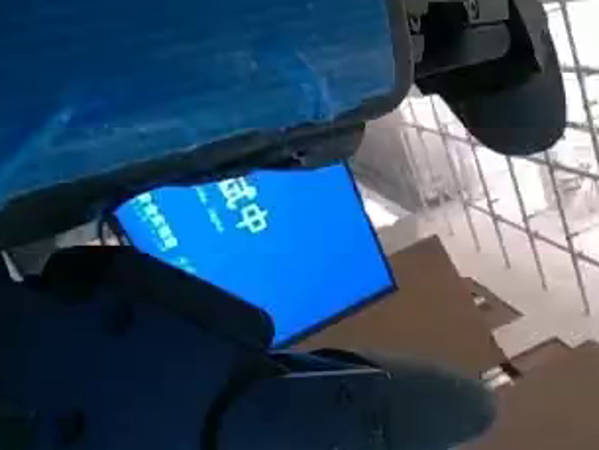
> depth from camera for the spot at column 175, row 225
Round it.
106 centimetres
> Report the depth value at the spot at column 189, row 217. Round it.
106 centimetres
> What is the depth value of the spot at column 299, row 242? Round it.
111 centimetres
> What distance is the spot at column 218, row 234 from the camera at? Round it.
108 centimetres
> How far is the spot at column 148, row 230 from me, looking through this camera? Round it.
105 centimetres
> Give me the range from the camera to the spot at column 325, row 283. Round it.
113 centimetres
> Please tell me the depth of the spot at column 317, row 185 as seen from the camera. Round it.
109 centimetres
